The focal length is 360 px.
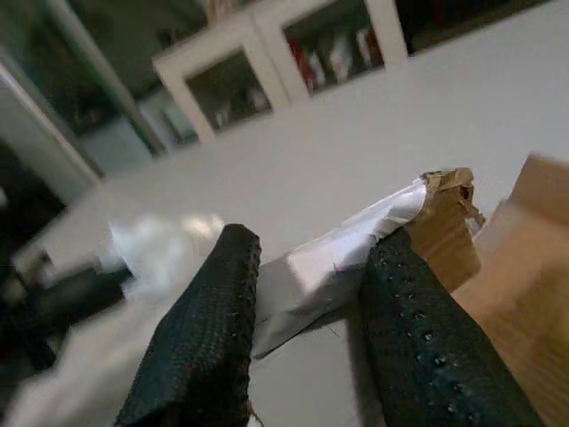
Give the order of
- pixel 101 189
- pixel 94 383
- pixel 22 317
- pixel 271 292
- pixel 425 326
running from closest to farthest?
pixel 425 326, pixel 271 292, pixel 22 317, pixel 94 383, pixel 101 189

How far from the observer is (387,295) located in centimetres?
7.1

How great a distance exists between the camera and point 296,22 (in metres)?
0.967

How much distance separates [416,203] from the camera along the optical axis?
0.294 feet

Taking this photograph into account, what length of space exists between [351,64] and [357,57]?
2.4 cm

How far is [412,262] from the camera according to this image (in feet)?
0.244

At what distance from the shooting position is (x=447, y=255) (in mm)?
105

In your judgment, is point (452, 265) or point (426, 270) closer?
point (426, 270)

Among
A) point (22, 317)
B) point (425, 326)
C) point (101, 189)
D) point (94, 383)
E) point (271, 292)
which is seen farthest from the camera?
point (101, 189)

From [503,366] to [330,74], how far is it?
1.070 meters

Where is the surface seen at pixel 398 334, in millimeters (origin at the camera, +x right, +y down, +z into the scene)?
(21, 22, 66)

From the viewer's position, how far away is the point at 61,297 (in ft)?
0.636

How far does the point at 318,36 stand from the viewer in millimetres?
988

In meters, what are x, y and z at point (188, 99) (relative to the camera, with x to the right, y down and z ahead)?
(-0.297, -0.354, 1.135)

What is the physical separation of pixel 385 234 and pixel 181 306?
1.94 inches

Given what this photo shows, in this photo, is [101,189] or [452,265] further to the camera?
[101,189]

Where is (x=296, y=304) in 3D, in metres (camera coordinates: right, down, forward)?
(0.004, 0.023, 0.091)

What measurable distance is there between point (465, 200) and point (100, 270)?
19.0 centimetres

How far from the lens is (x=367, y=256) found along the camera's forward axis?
0.085 meters

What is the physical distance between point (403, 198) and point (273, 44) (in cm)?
101.6

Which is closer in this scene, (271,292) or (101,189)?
(271,292)

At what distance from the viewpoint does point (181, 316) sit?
0.206 feet

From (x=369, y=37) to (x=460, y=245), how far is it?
998 mm
